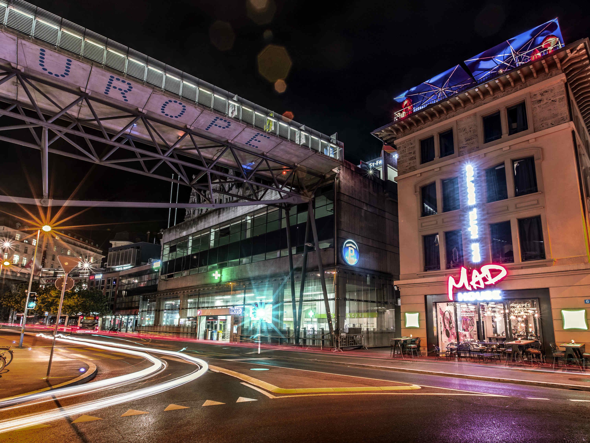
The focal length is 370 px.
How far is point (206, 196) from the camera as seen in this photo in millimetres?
27359

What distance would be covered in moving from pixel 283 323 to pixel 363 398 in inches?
1094

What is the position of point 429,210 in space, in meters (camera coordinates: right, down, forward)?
(9.36, -0.76, 25.67)

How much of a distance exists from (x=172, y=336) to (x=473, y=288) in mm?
41613

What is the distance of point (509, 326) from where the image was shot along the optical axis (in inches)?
800

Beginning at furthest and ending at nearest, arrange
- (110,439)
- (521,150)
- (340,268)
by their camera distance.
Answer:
1. (340,268)
2. (521,150)
3. (110,439)

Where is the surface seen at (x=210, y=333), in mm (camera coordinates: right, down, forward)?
(-10144, 13537, 44500)

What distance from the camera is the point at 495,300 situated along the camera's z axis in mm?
20812

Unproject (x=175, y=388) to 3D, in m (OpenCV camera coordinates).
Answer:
(-3.38, 4.71, 10.41)

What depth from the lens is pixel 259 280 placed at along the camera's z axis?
39.3m

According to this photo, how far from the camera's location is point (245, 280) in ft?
135

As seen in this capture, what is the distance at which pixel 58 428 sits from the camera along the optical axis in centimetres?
636

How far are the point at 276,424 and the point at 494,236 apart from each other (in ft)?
65.2

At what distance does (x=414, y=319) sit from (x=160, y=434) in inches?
833

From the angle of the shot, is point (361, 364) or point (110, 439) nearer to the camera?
point (110, 439)

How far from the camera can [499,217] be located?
71.4ft

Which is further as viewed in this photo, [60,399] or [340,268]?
[340,268]

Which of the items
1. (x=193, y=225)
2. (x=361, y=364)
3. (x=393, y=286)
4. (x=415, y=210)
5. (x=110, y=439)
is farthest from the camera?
(x=193, y=225)

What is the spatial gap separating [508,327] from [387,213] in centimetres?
2086

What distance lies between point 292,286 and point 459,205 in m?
16.4

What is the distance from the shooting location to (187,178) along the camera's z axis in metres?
24.9

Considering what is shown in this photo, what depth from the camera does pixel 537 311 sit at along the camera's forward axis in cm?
1950
